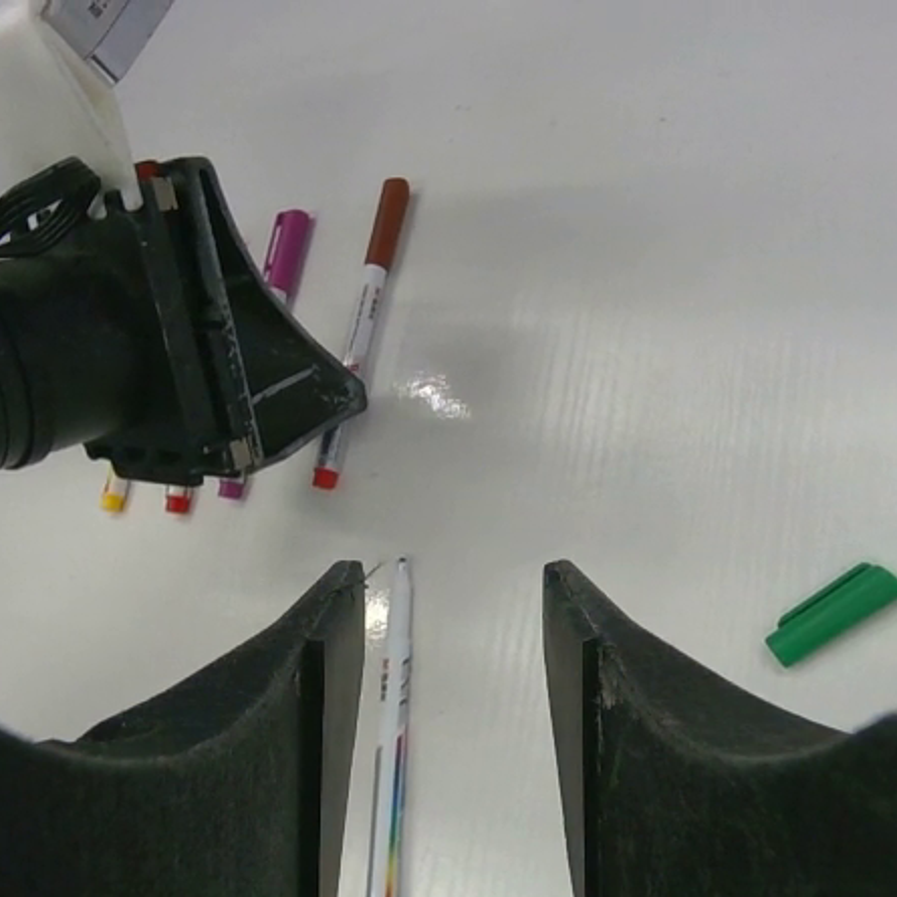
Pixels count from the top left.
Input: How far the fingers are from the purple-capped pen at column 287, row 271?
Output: 26.3 cm
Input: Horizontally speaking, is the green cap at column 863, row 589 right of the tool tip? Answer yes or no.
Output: yes
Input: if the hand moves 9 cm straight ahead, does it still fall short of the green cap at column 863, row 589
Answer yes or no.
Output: no
